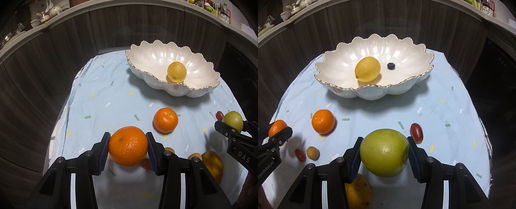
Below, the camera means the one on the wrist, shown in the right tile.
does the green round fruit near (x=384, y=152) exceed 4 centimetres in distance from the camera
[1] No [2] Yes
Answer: [2] Yes
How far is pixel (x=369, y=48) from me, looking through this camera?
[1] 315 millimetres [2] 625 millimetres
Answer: [1] 315 millimetres
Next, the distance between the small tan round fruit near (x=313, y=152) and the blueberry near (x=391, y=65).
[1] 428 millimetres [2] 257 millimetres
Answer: [2] 257 millimetres
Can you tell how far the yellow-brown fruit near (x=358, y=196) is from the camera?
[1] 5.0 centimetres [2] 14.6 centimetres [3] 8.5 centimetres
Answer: [3] 8.5 centimetres
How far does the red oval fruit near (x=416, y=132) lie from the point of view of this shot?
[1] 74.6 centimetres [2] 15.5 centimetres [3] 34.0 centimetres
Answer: [2] 15.5 centimetres
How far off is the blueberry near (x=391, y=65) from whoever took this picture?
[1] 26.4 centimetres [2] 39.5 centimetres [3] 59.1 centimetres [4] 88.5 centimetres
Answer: [1] 26.4 centimetres
